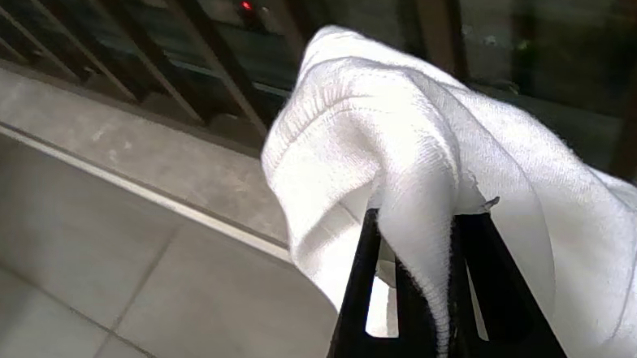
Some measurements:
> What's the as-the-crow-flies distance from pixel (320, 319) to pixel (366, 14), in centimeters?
62.1 centimeters
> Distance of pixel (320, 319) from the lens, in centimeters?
88.4 centimeters
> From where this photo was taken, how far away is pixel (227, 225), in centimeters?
75.1 centimeters
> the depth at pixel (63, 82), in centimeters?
90.4 centimeters
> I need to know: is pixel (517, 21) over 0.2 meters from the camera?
Yes
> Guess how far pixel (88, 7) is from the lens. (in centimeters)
62.3 centimeters
